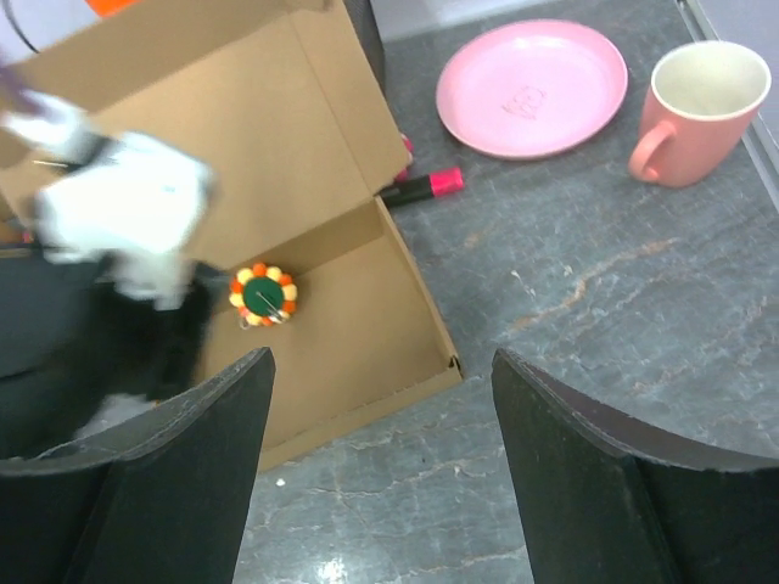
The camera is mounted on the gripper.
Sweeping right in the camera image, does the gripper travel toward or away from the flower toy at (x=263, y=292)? away from
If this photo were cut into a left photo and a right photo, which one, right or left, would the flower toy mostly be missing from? right
